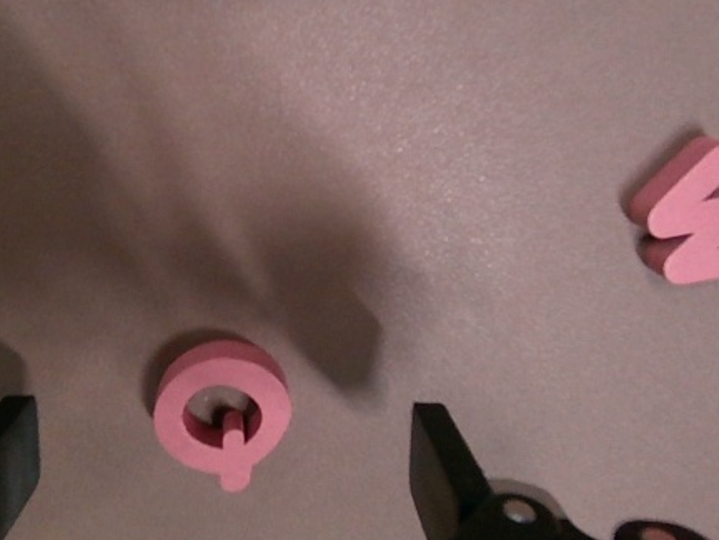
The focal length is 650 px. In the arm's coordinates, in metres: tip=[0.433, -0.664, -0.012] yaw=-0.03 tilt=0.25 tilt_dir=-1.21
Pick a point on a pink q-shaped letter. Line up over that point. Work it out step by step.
Pink q-shaped letter: pixel (223, 409)
Spot straight below the gripper: (226, 434)
Offset right in the picture ≈ 0.000 m
Offset up in the picture ≈ 0.011 m
Picture right, in the arm's axes = (cos(yaw), sin(yaw)) = (cos(-0.03), sin(-0.03)) = (1.000, -0.030)
Picture up, in the arm's axes = (-sin(yaw), cos(yaw)) = (0.030, 1.000)
Move = offset right · picture right + offset up · picture up = 0.000 · (1.000, -0.030) + 0.011 · (0.030, 1.000) = (0.000, 0.011) m
New position = tip + move = (0.433, -0.664) + (0.000, 0.011) = (0.433, -0.653) m
Length of the move = √(0.000² + 0.011²) = 0.011 m
Already lined up (within 0.02 m)? 0.011 < 0.02, so yes
